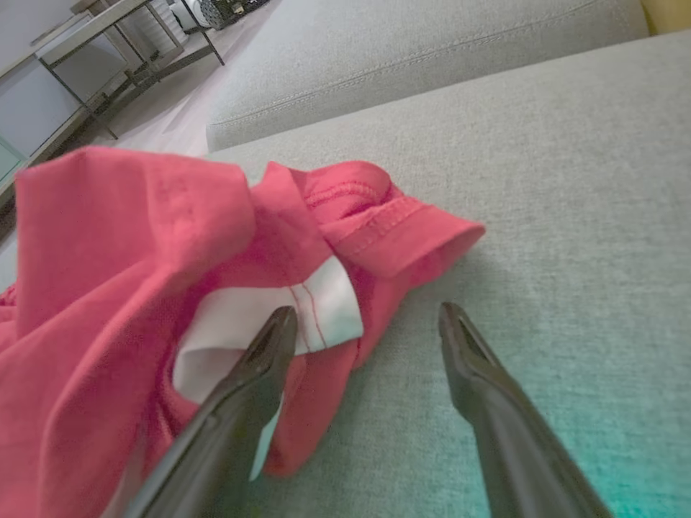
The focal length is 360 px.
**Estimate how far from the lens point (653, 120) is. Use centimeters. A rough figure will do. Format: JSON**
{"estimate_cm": 14}

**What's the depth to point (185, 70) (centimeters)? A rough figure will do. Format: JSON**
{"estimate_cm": 233}

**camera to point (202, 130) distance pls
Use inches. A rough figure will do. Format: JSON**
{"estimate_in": 60}

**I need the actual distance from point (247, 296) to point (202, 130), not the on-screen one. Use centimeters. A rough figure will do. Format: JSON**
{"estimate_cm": 162}

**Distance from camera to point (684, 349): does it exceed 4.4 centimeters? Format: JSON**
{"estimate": true}

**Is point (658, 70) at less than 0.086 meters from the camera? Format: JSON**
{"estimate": false}

